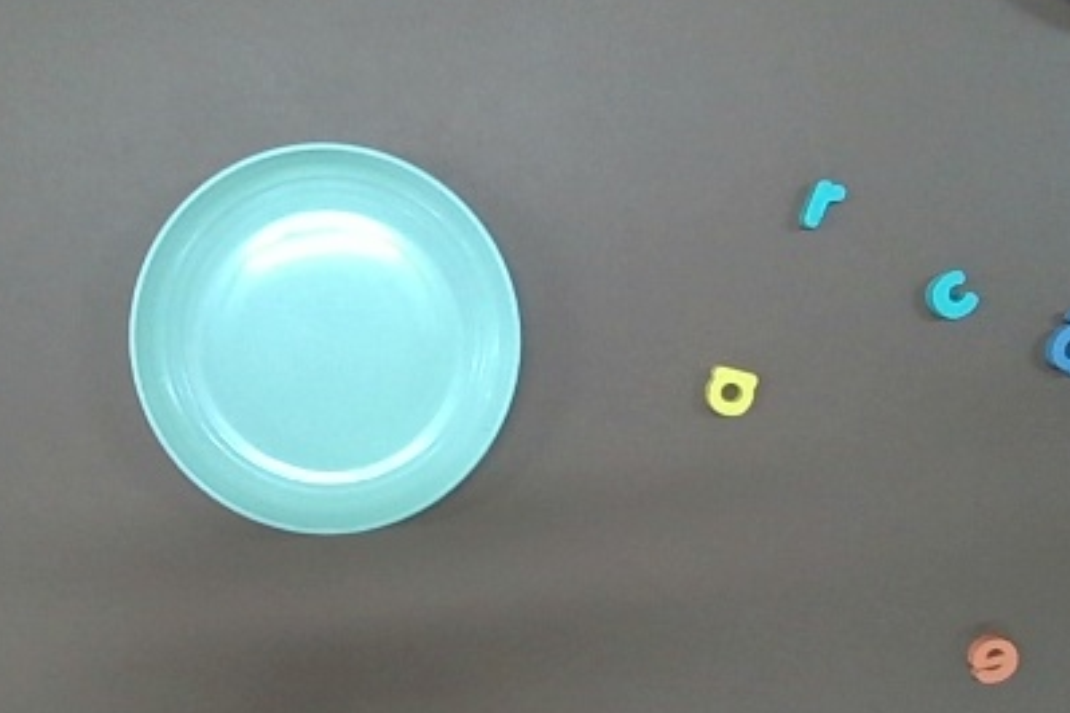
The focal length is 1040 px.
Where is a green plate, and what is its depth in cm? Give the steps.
Pixel: (323, 317)
Opposite edges: (130, 339), (518, 339)
Span in the image = 518 - 130 = 388 px
Real span ≈ 19.7 cm
Depth = focal length * real span / span in the image = 1040 * 19.7 / 388 = 52.8 cm
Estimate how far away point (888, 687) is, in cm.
58.8
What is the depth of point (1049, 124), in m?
0.544
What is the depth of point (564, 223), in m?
0.545
